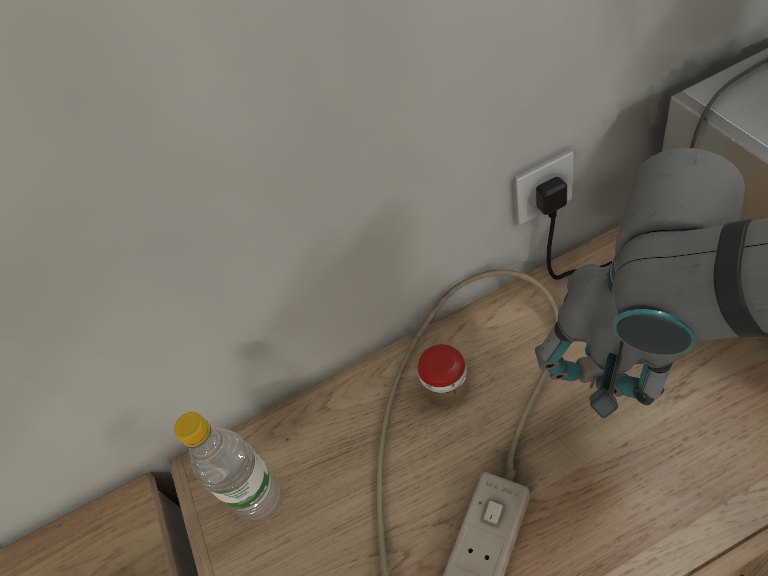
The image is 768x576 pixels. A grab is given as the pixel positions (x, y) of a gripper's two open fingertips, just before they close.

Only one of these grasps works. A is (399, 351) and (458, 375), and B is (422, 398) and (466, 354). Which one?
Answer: B

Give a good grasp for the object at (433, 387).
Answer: [[412, 382], [474, 367]]

